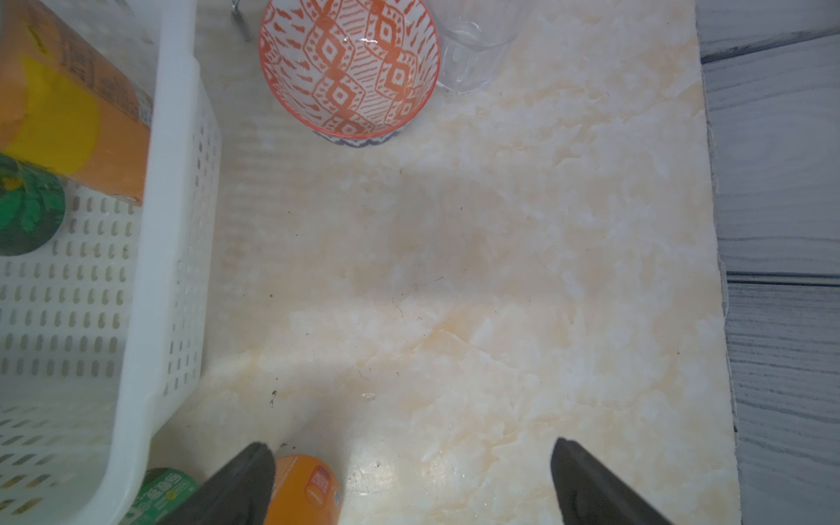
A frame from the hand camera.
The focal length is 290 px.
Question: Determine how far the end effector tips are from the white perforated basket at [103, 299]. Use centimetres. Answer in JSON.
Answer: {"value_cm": 25.5}

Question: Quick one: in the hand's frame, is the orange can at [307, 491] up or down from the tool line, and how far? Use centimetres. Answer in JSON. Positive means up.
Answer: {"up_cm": -10.3}

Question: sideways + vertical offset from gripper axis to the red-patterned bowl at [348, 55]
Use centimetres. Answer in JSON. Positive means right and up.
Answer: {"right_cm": -5.4, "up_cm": 12.9}

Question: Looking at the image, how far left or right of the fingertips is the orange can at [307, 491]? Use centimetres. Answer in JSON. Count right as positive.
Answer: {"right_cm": -6.7}

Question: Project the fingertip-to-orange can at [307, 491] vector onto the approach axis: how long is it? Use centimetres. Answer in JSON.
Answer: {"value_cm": 4.4}

